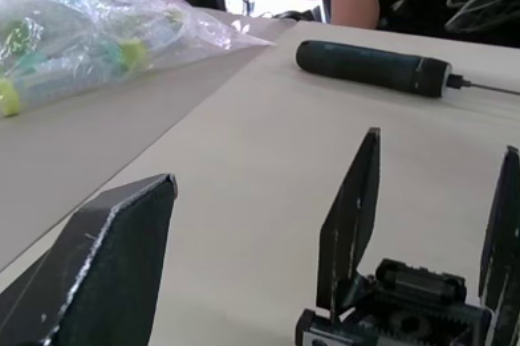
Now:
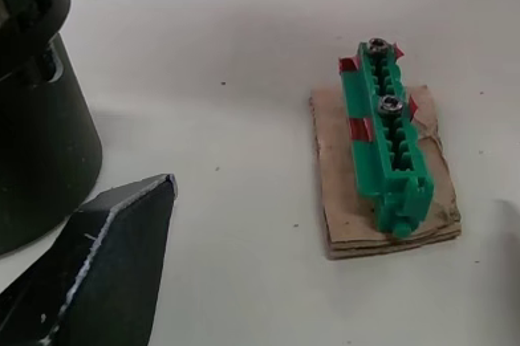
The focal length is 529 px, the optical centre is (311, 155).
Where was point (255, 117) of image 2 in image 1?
out of view
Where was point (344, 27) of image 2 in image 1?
out of view
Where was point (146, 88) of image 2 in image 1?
out of view
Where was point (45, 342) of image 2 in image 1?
on the gripper
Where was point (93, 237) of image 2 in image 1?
on the gripper
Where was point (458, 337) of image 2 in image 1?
out of view
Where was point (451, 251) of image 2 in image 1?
out of view
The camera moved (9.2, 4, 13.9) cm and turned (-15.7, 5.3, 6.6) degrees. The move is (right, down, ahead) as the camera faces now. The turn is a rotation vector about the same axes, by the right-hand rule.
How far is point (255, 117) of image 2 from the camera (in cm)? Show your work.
Match in image 1: out of view, so can't triangulate
Depth ≈ 13.0 cm
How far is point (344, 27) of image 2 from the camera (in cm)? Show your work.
Match in image 1: out of view, so can't triangulate
Depth ≈ 15.8 cm
